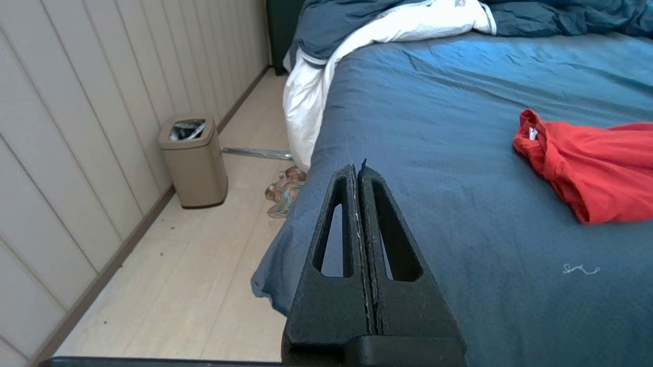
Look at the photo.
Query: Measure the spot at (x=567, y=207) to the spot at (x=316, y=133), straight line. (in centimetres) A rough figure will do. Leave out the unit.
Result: 75
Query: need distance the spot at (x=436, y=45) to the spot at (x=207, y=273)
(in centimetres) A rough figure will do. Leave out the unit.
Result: 91
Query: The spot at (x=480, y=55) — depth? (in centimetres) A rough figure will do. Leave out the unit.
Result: 84
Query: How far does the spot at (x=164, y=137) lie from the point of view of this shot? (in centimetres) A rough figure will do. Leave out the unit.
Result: 107
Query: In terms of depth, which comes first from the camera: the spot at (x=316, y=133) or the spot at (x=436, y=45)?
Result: spot at (x=436, y=45)
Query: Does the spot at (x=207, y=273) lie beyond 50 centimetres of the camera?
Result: yes
